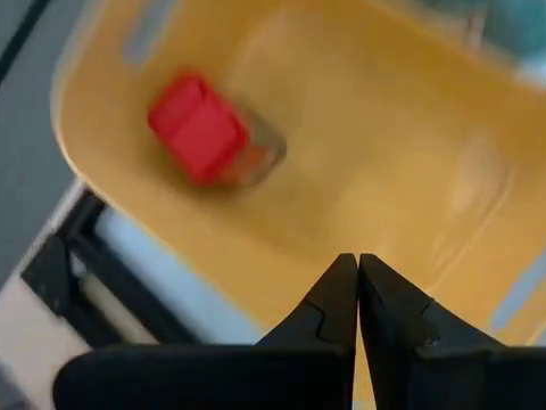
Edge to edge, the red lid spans 6.3 cm.
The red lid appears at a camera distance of 22.8 cm.
